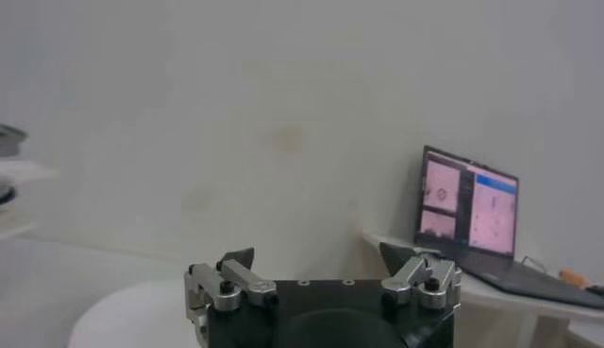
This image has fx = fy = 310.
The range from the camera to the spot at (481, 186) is 87.2 centimeters.
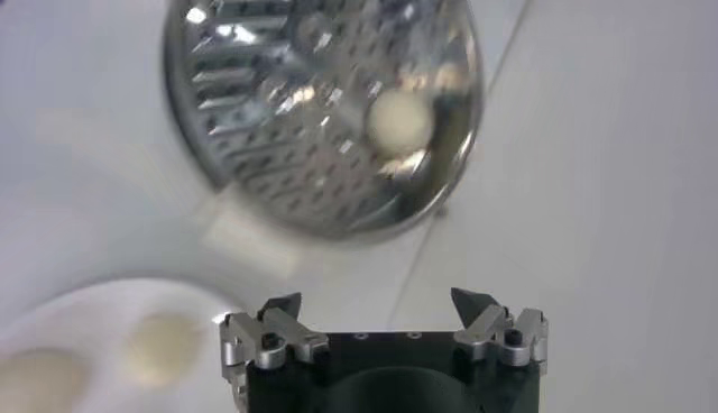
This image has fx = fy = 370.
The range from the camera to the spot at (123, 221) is 42.0 centimeters.
